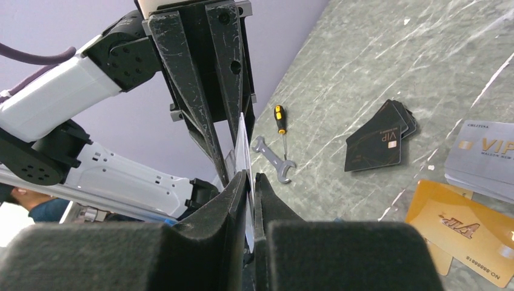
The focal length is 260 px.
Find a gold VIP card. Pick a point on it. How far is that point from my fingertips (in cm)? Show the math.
Where the fingertips would meet: pixel (251, 177), depth ~ 14.9 cm
Gold VIP card: pixel (463, 227), depth ~ 24.3 cm
Ahead = object depth - fingertip depth = 24.3 - 14.9 = 9.4 cm
Right of the fingertips ~ 19.4 cm
Down from the fingertips ~ 5.8 cm
Total distance = sqrt(ahead**2 + right**2 + down**2) = sqrt(9.4**2 + 19.4**2 + 5.8**2) = 22.3 cm
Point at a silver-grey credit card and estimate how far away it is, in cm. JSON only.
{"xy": [480, 156], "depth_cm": 24.4}
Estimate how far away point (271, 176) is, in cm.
57.3
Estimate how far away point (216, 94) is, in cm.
19.9
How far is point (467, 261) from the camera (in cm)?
23.0
